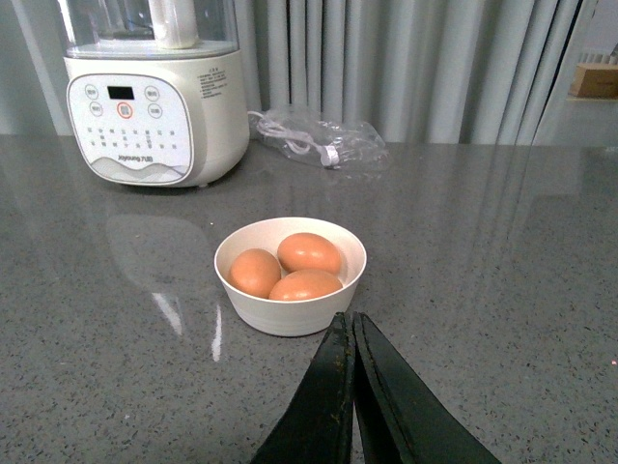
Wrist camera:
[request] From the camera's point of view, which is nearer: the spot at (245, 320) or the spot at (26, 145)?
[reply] The spot at (245, 320) is in front.
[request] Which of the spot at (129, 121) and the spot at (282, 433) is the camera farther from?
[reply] The more distant is the spot at (129, 121).
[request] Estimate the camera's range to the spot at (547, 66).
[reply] Looks like 0.633 metres.
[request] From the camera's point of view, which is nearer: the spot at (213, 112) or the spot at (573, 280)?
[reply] Looks like the spot at (573, 280).
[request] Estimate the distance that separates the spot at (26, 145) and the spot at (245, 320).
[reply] roughly 0.659 metres
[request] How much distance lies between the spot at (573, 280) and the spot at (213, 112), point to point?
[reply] The distance is about 0.425 metres.
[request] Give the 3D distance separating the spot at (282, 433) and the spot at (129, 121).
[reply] Somewhere around 0.466 metres.
